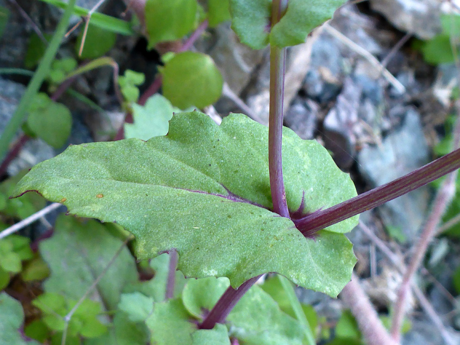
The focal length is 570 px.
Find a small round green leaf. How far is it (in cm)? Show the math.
Location: (191, 80)
Edge pixels: (162, 73), (222, 87)
Size in the image = √((222 − 162)² + (87 − 73)²) = 62 px
True size ≈ 1.1 cm
Depth = focal length × true size / size in the image = 570 × 1.1 / 62 = 10.1 cm
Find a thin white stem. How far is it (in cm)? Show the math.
Location: (366, 57)
Edge pixels: (324, 24), (405, 90)
Size in the image = √((405 − 324)² + (90 − 24)²) = 104 px
True size ≈ 2.5 cm
Depth = focal length × true size / size in the image = 570 × 2.5 / 104 = 13.7 cm
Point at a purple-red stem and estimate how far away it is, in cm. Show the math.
Location: (159, 79)
Edge pixels: (113, 139), (206, 19)
Size in the image = √((206 − 113)² + (139 − 19)²) = 152 px
True size ≈ 2.9 cm
Depth = focal length × true size / size in the image = 570 × 2.9 / 152 = 10.9 cm
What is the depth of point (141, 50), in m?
0.12
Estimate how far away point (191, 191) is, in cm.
7.1
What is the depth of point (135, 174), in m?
0.07
